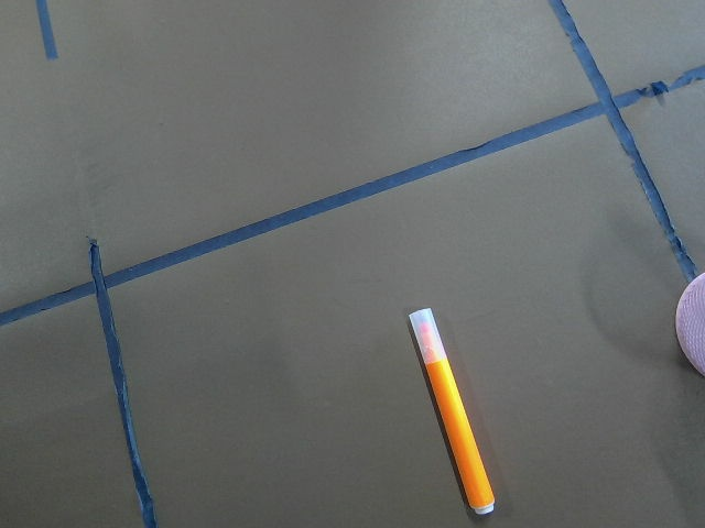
Prompt: Let me know the depth of the point at x=663, y=100. Answer in centimetres. Round it.
Response: 37 cm

Prompt: Let me know the depth of the point at x=470, y=438. Answer in centimetres. Round it.
Response: 33 cm

Prompt: Let me know the depth of the point at x=258, y=396. Answer in centimetres. Round it.
Response: 36 cm

Prompt: Let me know the depth of the point at x=626, y=106. Answer in centimetres. Round it.
Response: 37 cm

Prompt: Let me know the depth of the point at x=426, y=320. Answer in centimetres. Round it.
Response: 35 cm

Prompt: Let me know the depth of the point at x=690, y=425. Answer in centimetres. Round it.
Response: 32 cm

Prompt: From the viewpoint of this shot, is the point at x=458, y=62 under 20 cm away? Answer yes or no.
Response: no

Prompt: How long would a straight line from the point at x=690, y=425 to the point at x=470, y=438 be (centimetres)? Round it.
Response: 14 cm

